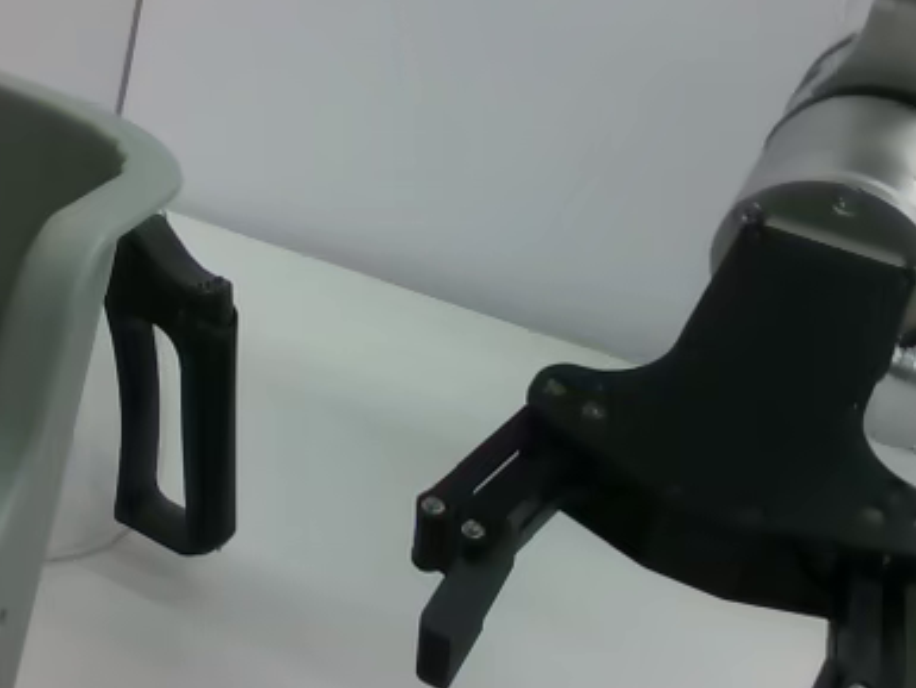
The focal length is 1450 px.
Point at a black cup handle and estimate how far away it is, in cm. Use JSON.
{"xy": [160, 289], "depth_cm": 44.0}
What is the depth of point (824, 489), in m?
0.299
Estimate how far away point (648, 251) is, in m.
0.834
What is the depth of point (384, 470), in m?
0.617
